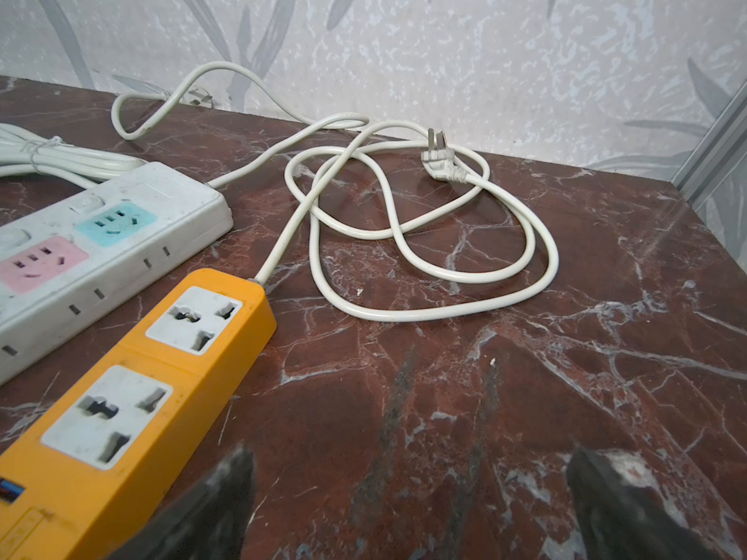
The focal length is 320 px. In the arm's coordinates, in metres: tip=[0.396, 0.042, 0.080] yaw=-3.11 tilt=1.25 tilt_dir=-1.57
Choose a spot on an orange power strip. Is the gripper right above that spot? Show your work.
Orange power strip: at (75, 486)
Where the gripper would land: (388, 515)
Gap right in the picture ≈ -0.124 m
Gap up in the picture ≈ 0.004 m
Picture right, in the arm's axes = (cos(yaw), sin(yaw)) = (cos(-3.11), sin(-3.11)) = (-1.000, -0.032)
Picture up, in the arm's axes = (-sin(yaw), cos(yaw)) = (0.032, -1.000)
Move = gap right * picture right + gap up * picture up = -0.124 * (-1.000, -0.032) + 0.004 * (0.032, -1.000) = (0.124, 0.000) m
Target = tip + move = (0.396, 0.042) + (0.124, 0.000) = (0.520, 0.042) m
Distance to move = sqrt(0.124^2 + 0.000^2) = 0.124 m
Lined up (within 0.02 m)? 0.124 >= 0.02, so no
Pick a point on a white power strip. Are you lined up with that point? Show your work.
White power strip: at (72, 259)
Where the gripper would land: (388, 515)
Gap right in the picture ≈ -0.191 m
Gap up in the picture ≈ 0.110 m
Picture right, in the arm's axes = (cos(yaw), sin(yaw)) = (cos(-3.11), sin(-3.11)) = (-1.000, -0.032)
Picture up, in the arm's axes = (-sin(yaw), cos(yaw)) = (0.032, -1.000)
Move = gap right * picture right + gap up * picture up = -0.191 * (-1.000, -0.032) + 0.110 * (0.032, -1.000) = (0.195, -0.104) m
Target = tip + move = (0.396, 0.042) + (0.195, -0.104) = (0.591, -0.062) m
Distance to move = sqrt(0.195^2 + (-0.104)^2) = 0.221 m
Lined up (within 0.02 m)? 0.221 >= 0.02, so no
